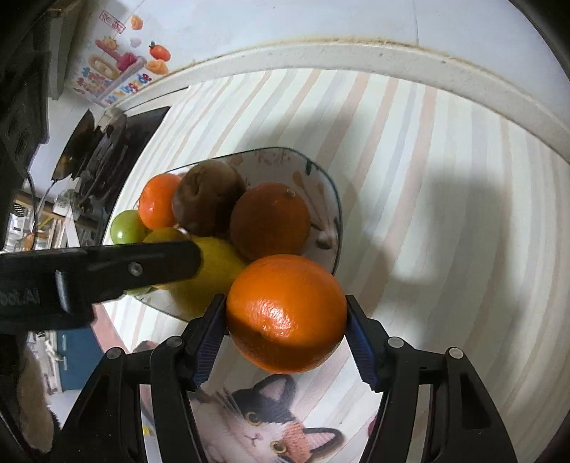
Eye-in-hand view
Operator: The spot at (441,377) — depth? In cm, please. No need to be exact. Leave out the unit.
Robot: 5
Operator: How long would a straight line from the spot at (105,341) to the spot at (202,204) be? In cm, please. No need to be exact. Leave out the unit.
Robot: 36
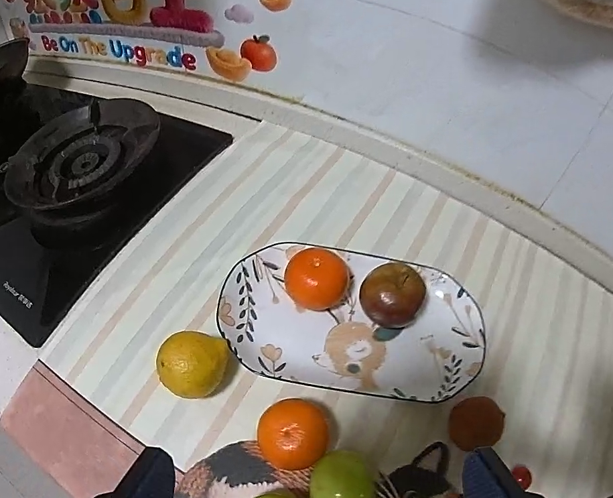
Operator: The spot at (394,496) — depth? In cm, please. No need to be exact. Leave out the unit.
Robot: 32
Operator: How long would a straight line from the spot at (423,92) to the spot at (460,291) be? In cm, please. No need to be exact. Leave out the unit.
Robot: 25
